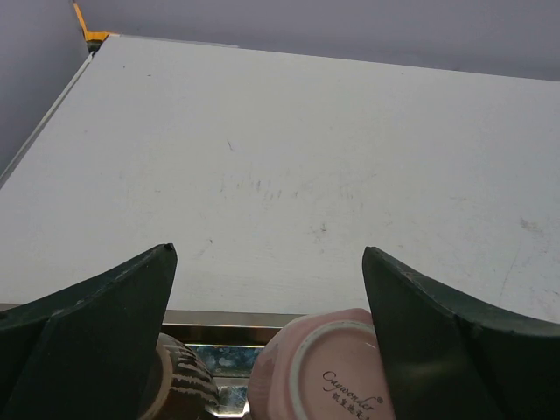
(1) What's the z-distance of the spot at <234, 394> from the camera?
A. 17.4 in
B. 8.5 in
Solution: B. 8.5 in
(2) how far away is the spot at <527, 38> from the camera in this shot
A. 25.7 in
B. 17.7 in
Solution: B. 17.7 in
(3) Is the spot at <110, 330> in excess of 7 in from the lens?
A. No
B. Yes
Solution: A. No
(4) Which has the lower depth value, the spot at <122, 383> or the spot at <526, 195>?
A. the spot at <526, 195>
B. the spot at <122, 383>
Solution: B. the spot at <122, 383>
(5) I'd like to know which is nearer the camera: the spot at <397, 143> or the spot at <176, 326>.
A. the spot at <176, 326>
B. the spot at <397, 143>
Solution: A. the spot at <176, 326>
